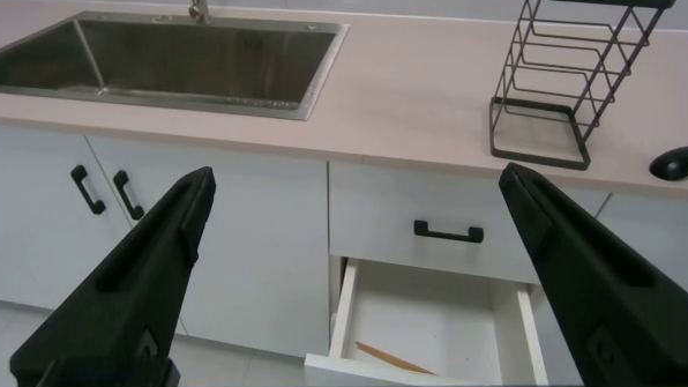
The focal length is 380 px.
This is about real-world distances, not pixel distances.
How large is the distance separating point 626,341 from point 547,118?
1.834ft

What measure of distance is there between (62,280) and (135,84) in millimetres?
512

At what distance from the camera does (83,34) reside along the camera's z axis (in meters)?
0.910

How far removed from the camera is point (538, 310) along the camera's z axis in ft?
2.212

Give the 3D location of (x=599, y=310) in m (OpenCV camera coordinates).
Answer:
(0.056, 0.026, 0.084)

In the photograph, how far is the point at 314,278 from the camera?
69.8 cm

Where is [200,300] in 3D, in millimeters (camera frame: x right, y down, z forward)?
(-316, 236, 817)

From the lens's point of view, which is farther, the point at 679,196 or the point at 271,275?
the point at 271,275

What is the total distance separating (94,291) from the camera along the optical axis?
76 millimetres

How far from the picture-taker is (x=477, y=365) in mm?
690

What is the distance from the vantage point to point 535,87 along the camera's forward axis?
25.73 inches

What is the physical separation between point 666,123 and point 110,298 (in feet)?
2.403

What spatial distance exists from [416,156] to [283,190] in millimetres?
203

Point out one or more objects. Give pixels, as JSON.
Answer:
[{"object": "thin stick", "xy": [395, 361]}]

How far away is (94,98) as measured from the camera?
58.6cm

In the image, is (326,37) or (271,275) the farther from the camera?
(326,37)

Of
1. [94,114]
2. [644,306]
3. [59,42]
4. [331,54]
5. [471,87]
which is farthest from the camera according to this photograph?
[59,42]

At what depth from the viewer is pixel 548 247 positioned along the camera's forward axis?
4.16 inches
